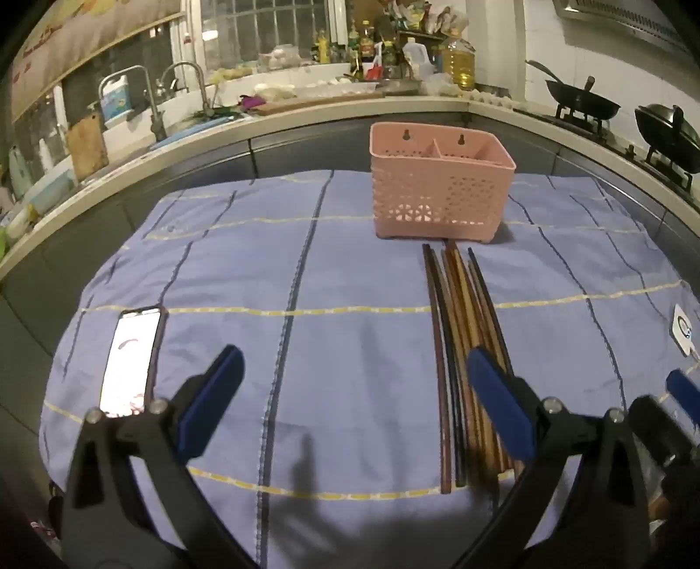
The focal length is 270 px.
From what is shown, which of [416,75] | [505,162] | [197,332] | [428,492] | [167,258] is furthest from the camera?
[416,75]

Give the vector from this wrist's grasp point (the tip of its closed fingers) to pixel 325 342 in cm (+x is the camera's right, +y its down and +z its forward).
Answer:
(-2.4, 1.9, 8.9)

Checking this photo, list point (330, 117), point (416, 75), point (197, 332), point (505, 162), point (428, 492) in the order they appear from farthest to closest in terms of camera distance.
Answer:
1. point (416, 75)
2. point (330, 117)
3. point (505, 162)
4. point (197, 332)
5. point (428, 492)

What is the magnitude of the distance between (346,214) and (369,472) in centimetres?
30.6

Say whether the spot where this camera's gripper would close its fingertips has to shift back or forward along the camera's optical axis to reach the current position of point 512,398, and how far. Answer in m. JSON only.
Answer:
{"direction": "back", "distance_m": 0.061}

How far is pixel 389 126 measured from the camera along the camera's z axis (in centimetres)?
30.3

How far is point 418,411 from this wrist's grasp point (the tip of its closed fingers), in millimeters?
90

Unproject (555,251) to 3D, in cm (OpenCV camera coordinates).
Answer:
(27.3, -3.5, 29.2)

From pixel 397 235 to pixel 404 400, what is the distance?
0.195m

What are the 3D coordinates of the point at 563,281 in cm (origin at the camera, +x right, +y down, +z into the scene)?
(24.8, 0.5, 24.9)

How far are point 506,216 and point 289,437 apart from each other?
0.393 meters

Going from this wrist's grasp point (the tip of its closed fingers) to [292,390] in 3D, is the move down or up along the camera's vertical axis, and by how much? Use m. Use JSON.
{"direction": "down", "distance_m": 0.051}

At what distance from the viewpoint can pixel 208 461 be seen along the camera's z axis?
0.143 meters

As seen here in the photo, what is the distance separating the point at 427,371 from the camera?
0.197 metres

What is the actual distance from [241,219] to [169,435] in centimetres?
34.9

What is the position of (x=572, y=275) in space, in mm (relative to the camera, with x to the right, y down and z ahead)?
(273, -2, 256)

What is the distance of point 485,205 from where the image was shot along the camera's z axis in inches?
10.75

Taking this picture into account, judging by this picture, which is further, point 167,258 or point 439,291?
point 167,258

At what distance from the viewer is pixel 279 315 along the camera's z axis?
0.240 metres

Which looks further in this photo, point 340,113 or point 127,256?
point 340,113

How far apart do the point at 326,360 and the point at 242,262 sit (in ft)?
0.526

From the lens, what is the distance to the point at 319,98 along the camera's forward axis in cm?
65.4

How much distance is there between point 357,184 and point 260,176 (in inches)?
13.07

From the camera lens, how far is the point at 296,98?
2.379 ft

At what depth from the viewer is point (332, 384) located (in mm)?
192

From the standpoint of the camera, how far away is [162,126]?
26.22 inches

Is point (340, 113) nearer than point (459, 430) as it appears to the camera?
No
